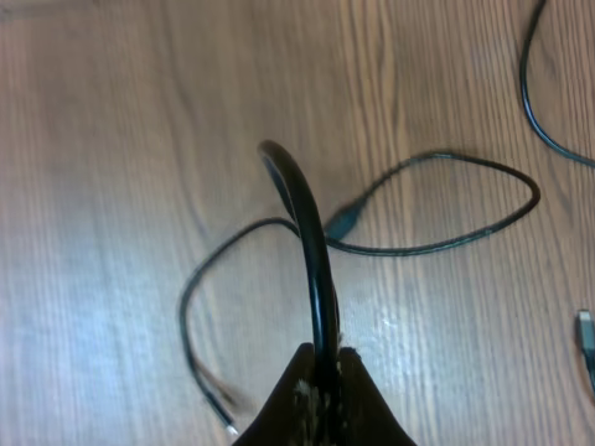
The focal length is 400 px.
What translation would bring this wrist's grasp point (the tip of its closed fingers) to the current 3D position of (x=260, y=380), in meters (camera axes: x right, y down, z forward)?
(-0.036, 0.092, 0.229)

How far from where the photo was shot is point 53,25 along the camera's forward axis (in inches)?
13.02

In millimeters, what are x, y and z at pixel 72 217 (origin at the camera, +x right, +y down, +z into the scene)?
(-178, -5, 335)

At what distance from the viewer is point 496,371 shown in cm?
30.5

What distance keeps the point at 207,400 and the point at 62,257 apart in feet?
0.536

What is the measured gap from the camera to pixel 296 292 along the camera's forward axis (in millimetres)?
318

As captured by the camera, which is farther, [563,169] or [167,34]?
[167,34]

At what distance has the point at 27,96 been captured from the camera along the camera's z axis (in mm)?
336

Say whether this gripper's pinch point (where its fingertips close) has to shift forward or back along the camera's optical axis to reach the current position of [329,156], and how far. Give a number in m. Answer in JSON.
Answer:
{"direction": "forward", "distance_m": 0.217}

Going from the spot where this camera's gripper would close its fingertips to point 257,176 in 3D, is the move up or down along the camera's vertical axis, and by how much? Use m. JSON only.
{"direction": "up", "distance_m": 0.070}

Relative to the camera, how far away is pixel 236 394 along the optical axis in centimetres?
32.6

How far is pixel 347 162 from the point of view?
31.1 cm

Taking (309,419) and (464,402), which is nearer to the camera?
(309,419)

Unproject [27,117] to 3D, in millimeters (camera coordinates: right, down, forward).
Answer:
(-213, -84, 336)

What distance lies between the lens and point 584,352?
0.297 metres

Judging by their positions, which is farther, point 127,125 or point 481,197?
point 127,125

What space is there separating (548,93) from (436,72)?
0.289 feet

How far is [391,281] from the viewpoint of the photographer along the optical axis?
1.017 feet

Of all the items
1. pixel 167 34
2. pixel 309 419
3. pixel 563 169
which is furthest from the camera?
pixel 167 34

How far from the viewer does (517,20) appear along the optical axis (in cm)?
29.4

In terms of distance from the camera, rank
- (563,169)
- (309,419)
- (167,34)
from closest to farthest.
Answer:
1. (309,419)
2. (563,169)
3. (167,34)

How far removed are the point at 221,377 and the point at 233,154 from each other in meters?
0.177

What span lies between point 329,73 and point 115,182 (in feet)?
0.617

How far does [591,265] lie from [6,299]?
0.468 metres

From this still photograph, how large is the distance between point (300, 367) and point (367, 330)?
0.807ft

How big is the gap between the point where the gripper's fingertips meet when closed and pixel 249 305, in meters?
0.234

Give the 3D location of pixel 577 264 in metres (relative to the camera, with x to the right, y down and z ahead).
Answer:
(0.219, 0.033, 0.296)
